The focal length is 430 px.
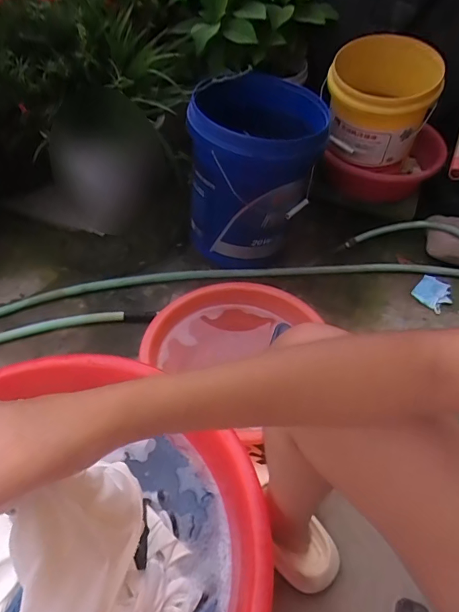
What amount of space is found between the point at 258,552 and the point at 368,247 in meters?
0.835

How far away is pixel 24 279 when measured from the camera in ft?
3.460

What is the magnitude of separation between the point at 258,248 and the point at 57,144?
0.597m

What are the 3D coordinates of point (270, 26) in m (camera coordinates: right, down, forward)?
(0.113, -0.761, 1.172)

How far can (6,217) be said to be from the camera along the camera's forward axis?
3.768 ft

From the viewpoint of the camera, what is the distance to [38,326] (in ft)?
3.165

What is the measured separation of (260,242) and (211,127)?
295 millimetres

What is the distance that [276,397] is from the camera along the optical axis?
26.8 cm

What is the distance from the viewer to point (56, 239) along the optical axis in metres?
1.122

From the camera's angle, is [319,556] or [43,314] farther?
[43,314]

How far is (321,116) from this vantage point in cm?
101.5

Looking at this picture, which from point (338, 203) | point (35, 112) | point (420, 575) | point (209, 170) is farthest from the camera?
point (338, 203)

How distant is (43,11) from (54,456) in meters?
1.085

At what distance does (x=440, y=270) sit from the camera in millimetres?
1084

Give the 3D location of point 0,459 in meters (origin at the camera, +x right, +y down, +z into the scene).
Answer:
(-0.103, 0.069, 0.194)

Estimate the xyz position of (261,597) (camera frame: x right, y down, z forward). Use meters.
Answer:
(0.036, 0.329, 0.485)

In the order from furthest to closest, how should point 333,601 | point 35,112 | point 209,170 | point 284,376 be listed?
point 35,112 > point 209,170 > point 333,601 > point 284,376

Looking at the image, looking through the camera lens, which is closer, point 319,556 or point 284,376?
point 284,376

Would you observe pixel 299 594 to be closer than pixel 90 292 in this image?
Yes

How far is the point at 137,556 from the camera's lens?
546 mm

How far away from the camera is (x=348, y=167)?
1.111 meters

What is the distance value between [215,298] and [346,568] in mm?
528

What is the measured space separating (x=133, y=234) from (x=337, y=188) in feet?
1.890
